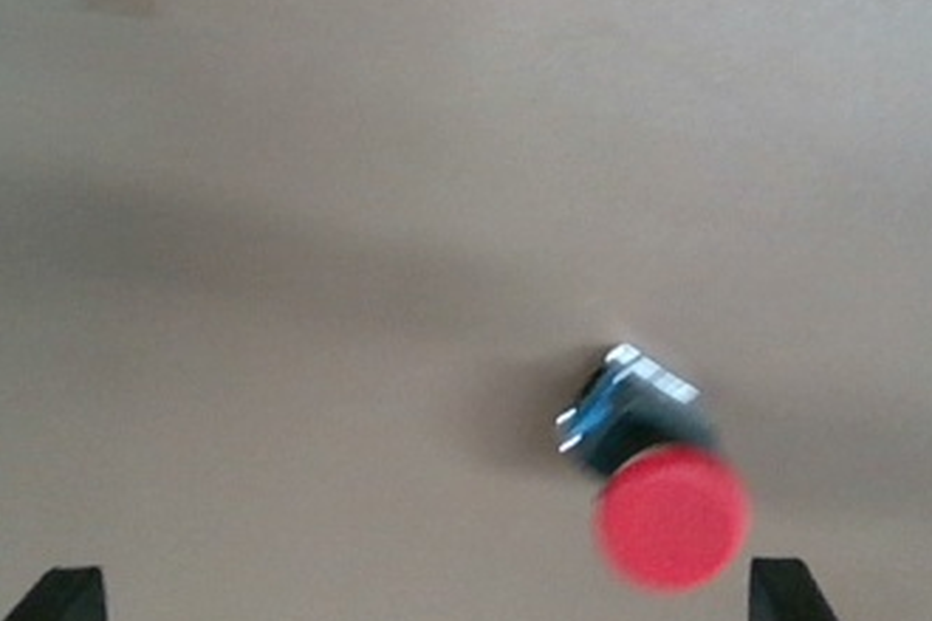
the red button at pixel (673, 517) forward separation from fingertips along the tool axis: 5 inches.
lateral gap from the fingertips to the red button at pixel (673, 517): 2 inches to the right.
